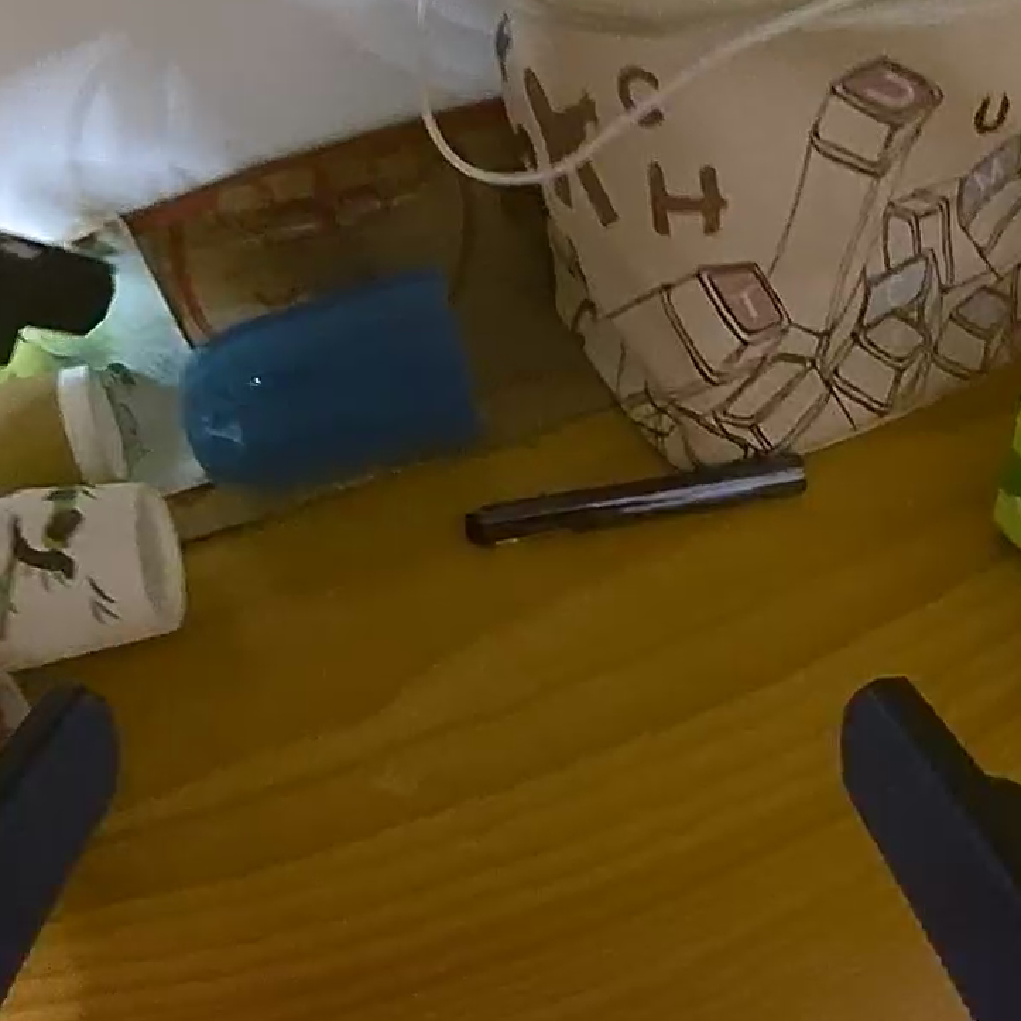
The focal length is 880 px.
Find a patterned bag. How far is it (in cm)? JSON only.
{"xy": [835, 232], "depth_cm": 24.1}
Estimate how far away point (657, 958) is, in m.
0.182
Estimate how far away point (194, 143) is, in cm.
31.4
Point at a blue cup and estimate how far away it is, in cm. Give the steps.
Position in the image: (348, 386)
Opposite edges: (186, 430), (463, 352)
Span in pixels = √((463 - 186)² + (430 - 352)²) = 288 px
Physical span ≈ 10.6 cm
Depth = focal length × physical span / span in pixels = 880 × 10.6 / 288 = 32.4 cm
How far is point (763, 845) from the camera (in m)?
0.198
